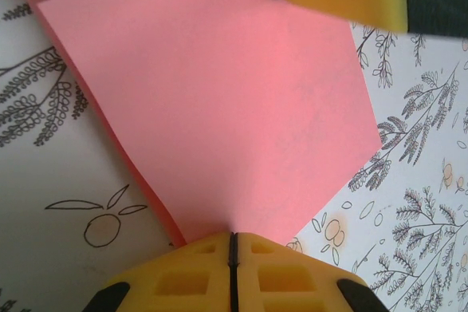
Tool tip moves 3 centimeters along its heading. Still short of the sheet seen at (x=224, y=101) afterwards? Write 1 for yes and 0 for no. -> 0
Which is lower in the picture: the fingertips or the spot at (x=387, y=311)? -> the spot at (x=387, y=311)
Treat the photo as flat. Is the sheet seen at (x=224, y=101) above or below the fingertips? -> above
